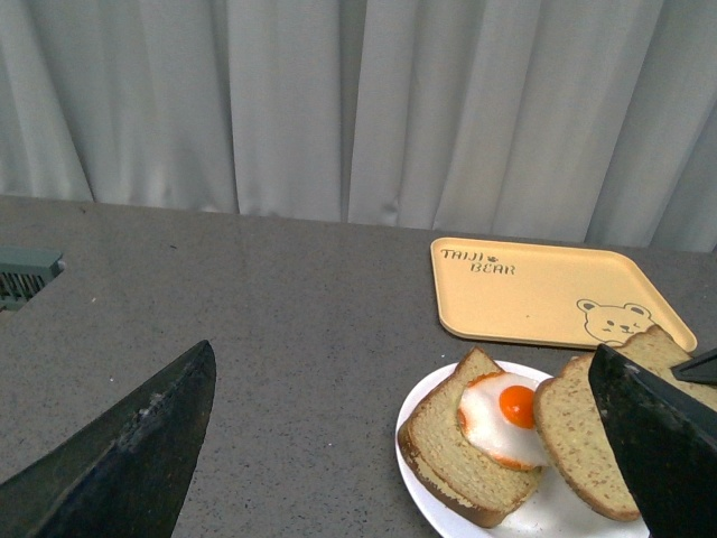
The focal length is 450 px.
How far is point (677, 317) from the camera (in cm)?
57.3
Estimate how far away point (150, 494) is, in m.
0.074
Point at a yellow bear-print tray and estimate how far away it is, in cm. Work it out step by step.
Location: (501, 291)
Edge pixels: (436, 286), (669, 305)
Size in the image = sqrt((669 - 436)^2 + (305 - 286)^2) = 234 px
True size ≈ 31.6 cm
Distance from the camera = focal length * true size / size in the image = 450 * 31.6 / 234 = 60.8 cm
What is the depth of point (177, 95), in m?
0.648
